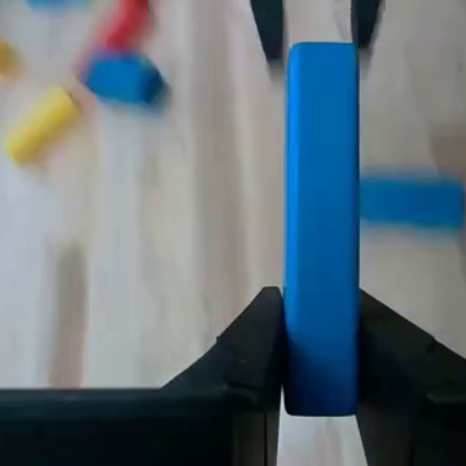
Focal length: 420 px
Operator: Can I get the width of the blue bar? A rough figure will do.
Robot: Approx. 15 millimeters.
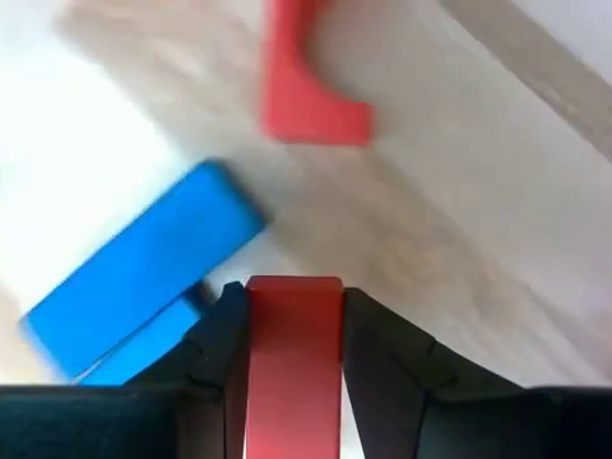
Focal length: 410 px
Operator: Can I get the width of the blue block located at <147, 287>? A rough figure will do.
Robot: Approx. 29 millimeters.
